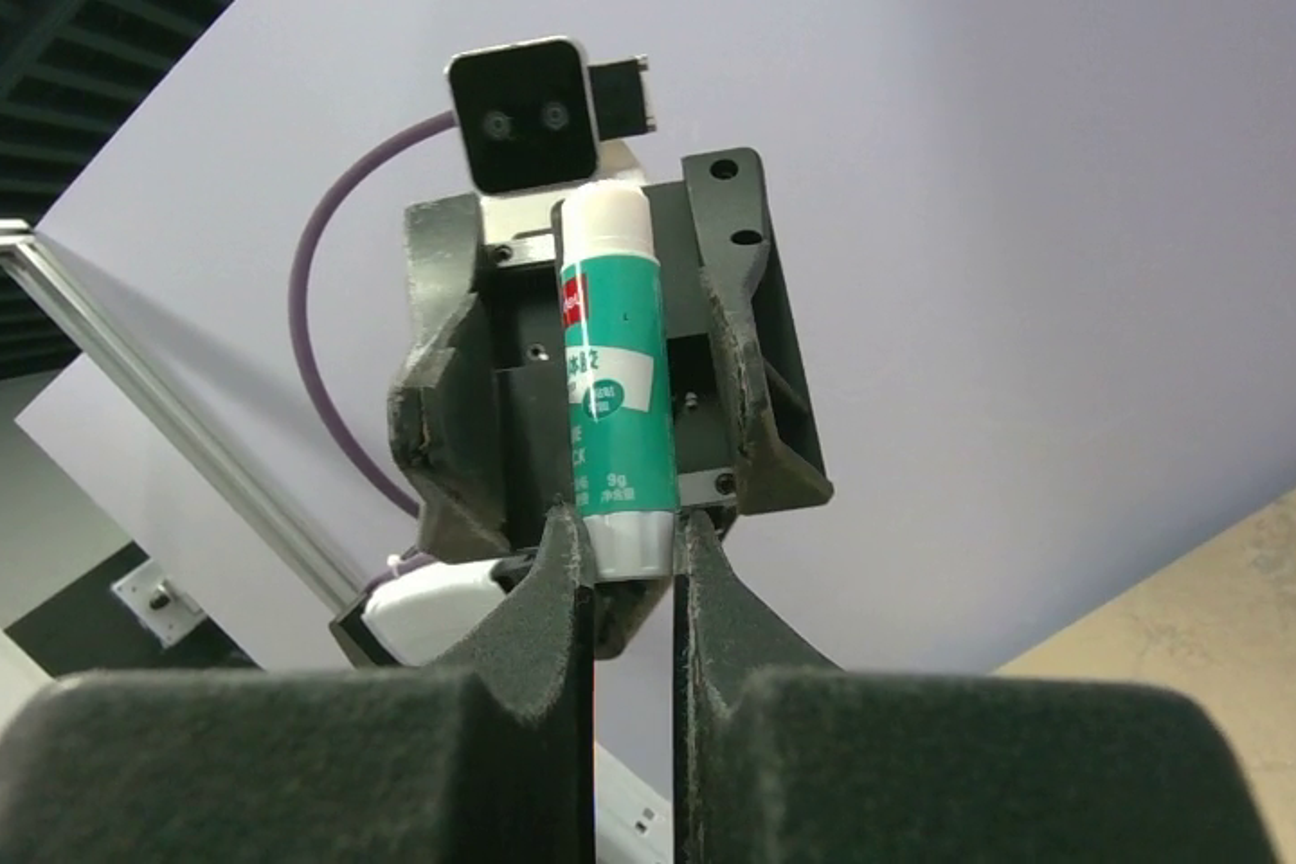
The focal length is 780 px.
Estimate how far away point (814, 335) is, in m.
0.716
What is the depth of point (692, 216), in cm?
20.6
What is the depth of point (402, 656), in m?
0.495
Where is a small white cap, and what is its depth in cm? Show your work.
Location: (607, 216)
Endpoints: (561, 223), (649, 218)
Size in the image = sqrt((649 - 561)^2 + (223 - 218)^2) = 88 px
Actual size ≈ 1.8 cm
Depth = focal length * actual size / size in the image = 780 * 1.8 / 88 = 16.0 cm
